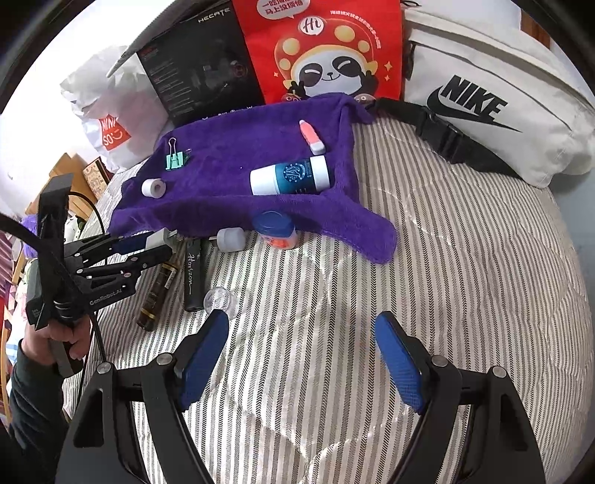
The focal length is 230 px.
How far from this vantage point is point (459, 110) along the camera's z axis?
0.21 metres

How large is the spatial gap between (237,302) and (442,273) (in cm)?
18.0

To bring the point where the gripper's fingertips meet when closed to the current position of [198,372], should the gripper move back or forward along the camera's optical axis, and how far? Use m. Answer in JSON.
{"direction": "back", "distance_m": 0.059}

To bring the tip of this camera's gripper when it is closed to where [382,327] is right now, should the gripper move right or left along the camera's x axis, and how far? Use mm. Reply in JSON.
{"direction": "right", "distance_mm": 36}

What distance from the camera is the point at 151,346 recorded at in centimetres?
18.2

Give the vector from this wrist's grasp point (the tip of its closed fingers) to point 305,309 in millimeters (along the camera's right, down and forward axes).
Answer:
(2, 8, 49)

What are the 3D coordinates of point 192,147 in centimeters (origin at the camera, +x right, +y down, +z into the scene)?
(-19.6, -18.9, 34.3)

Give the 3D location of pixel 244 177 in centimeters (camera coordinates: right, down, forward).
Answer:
(-7.2, -9.4, 26.6)

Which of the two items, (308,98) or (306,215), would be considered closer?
(306,215)

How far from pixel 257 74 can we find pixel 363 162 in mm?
229

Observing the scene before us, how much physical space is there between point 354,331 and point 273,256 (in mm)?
98

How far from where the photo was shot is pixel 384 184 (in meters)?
0.23

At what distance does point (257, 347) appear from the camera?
0.17m

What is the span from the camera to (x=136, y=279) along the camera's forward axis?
169 mm

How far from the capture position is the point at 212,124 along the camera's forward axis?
327 millimetres

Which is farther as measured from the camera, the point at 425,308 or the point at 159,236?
the point at 159,236

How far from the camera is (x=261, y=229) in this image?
7.30 inches

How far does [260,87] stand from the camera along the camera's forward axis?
300 mm

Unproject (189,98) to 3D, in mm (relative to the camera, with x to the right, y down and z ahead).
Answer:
(-215, -292, 321)

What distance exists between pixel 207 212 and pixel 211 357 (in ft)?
0.53

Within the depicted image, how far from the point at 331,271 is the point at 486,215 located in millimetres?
182

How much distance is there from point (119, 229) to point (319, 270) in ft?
0.98

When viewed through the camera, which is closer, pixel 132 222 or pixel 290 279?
pixel 290 279

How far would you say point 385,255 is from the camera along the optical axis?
6.90 inches

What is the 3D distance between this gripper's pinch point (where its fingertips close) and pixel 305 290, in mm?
58

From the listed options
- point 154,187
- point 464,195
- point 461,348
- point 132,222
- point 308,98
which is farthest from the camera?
point 308,98

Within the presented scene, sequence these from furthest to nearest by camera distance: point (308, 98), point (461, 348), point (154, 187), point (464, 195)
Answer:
point (308, 98), point (154, 187), point (464, 195), point (461, 348)
